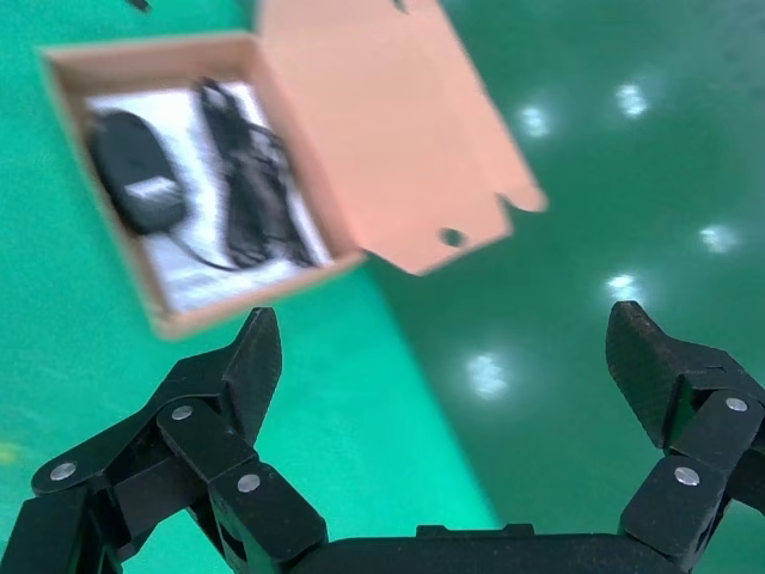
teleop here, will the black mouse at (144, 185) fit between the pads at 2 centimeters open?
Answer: no
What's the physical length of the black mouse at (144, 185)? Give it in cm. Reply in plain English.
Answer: I'd put the black mouse at (144, 185) at 10.8 centimeters.
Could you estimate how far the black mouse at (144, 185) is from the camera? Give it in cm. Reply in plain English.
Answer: That's 42.8 centimeters.
